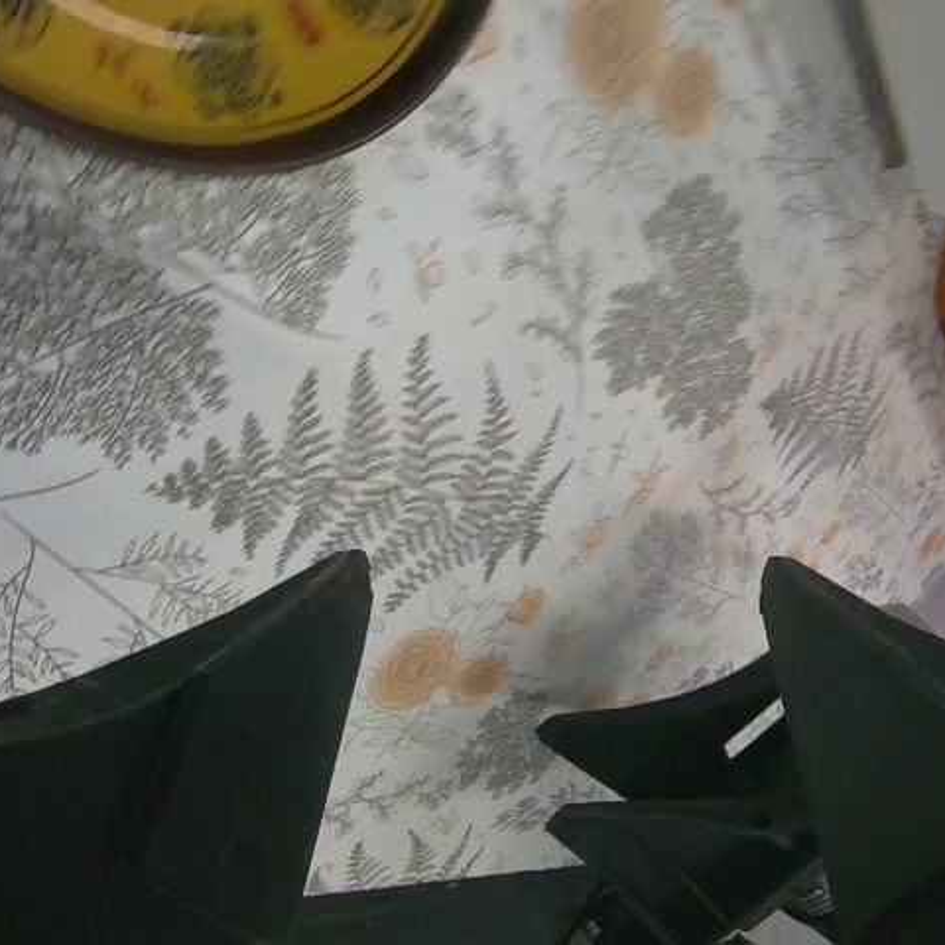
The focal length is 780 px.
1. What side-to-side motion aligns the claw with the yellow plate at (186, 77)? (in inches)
Left by 3.2 in
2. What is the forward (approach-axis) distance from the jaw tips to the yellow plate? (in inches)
3.4 in
